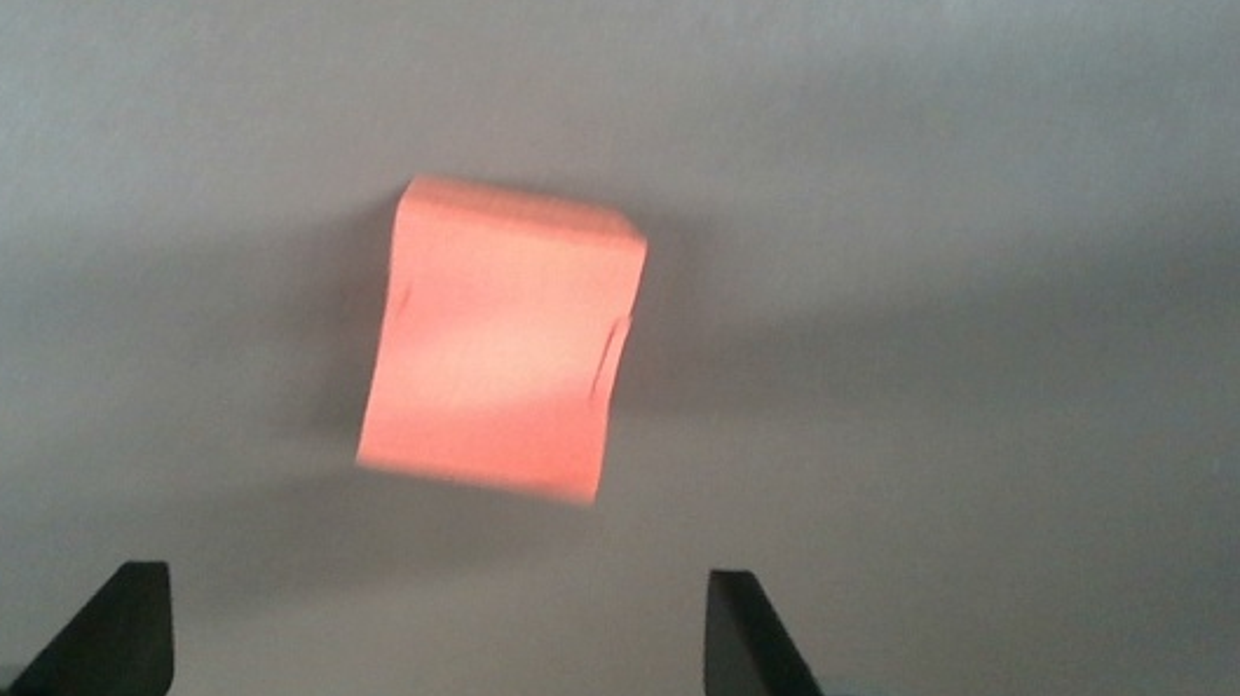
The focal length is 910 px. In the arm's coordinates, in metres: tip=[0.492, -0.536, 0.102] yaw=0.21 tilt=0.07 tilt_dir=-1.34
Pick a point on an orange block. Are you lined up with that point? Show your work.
Orange block: at (514, 284)
Going straight down, the gripper lands at: (462, 428)
Error right in the picture ≈ 0.015 m
Error up in the picture ≈ 0.053 m
Picture right, in the arm's axes = (cos(yaw), sin(yaw)) = (cos(0.21), sin(0.21)) = (0.978, 0.208)
Picture up, in the arm's axes = (-sin(yaw), cos(yaw)) = (-0.208, 0.978)
Move = error right × picture right + error up × picture up = 0.015 × (0.978, 0.208) + 0.053 × (-0.208, 0.978) = (0.004, 0.055) m
Goal = tip + move = (0.492, -0.536) + (0.004, 0.055) = (0.496, -0.481) m
Distance to move = √(0.004² + 0.055²) = 0.055 m
Lined up (within 0.02 m)? 0.055 ≥ 0.02, so no
